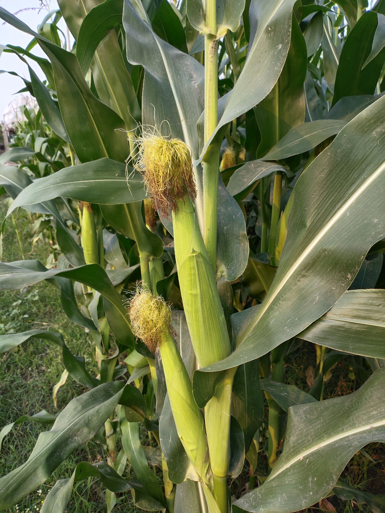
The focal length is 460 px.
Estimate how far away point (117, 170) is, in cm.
53.5
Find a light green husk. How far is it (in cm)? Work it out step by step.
Pixel: (195, 291)
Opposite edges: (157, 137), (224, 478)
Apparent size = √((224 - 157)² + (478 - 137)²) = 348 px
True size ≈ 33.1 cm
Depth = focal length × true size / apparent size = 460 × 33.1 / 348 = 43.8 cm
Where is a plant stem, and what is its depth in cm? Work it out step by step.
Pixel: (209, 129)
Opposite edges: (211, 0), (213, 271)
Apparent size = √((213 - 211)² + (271 - 0)²) = 271 px
True size ≈ 26.7 cm
Depth = focal length × true size / apparent size = 460 × 26.7 / 271 = 45.3 cm
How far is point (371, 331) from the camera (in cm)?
42.1
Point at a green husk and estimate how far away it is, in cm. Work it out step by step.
Pixel: (174, 373)
Opposite edges: (141, 288), (208, 478)
Apparent size = √((208 - 141)² + (478 - 288)²) = 201 px
True size ≈ 21.7 cm
Depth = focal length × true size / apparent size = 460 × 21.7 / 201 = 49.7 cm
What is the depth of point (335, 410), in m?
0.451
